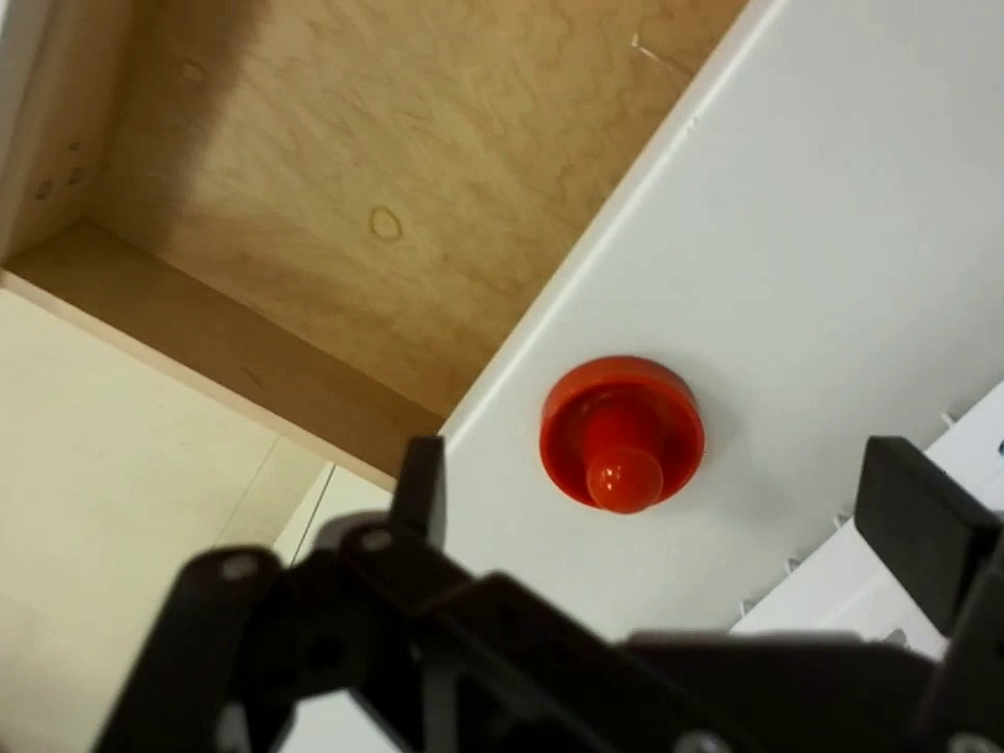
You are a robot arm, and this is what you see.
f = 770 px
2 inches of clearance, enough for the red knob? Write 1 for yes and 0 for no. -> 0
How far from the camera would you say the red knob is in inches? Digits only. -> 13.0
